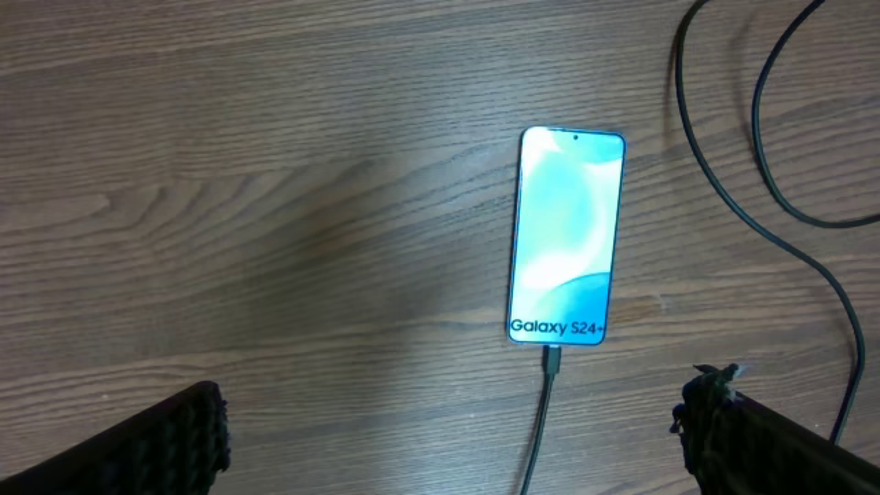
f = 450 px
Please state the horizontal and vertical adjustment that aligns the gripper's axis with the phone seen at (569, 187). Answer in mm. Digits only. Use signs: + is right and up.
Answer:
[+93, -30]
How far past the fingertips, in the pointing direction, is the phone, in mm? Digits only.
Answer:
237
